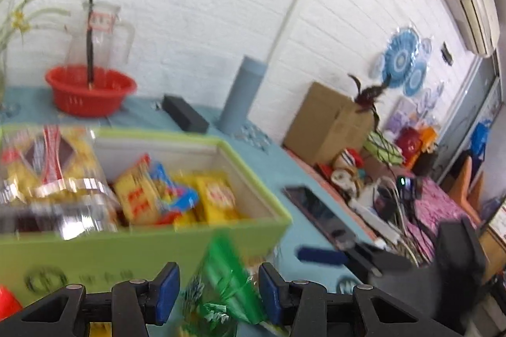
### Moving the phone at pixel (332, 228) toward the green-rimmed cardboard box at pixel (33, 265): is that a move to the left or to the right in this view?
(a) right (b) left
b

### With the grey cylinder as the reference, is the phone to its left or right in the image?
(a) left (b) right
b

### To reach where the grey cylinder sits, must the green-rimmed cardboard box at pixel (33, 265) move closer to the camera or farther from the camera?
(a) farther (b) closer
a

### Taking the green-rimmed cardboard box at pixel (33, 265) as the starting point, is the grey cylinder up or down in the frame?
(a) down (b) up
b

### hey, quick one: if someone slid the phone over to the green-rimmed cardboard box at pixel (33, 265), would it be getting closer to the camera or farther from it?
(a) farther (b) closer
b

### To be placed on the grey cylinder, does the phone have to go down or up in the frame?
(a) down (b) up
b

